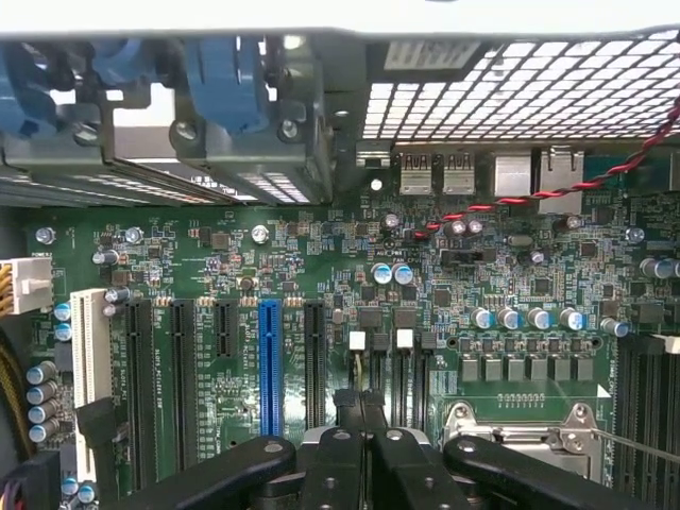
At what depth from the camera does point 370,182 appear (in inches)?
7.39

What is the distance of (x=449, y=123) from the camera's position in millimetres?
131

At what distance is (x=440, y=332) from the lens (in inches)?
7.61

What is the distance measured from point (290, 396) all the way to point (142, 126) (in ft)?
0.476

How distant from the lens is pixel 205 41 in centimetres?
6.6

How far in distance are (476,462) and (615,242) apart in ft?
0.490

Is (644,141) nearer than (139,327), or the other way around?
(644,141)

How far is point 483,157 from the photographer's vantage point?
17.0 centimetres

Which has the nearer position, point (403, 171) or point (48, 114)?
point (48, 114)

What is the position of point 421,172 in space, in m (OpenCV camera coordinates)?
(0.034, -0.036, 0.174)

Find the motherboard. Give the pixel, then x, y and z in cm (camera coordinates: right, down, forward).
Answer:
(319, 266), at (-0.9, 0.3, 19.3)

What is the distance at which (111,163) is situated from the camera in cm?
8.5

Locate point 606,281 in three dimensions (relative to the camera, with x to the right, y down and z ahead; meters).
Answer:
(0.123, 0.010, 0.191)

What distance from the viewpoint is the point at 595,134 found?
146 millimetres

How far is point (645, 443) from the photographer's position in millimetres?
191

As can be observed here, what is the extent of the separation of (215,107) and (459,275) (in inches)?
5.79

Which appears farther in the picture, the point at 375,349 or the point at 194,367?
the point at 194,367

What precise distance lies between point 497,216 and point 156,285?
160 millimetres
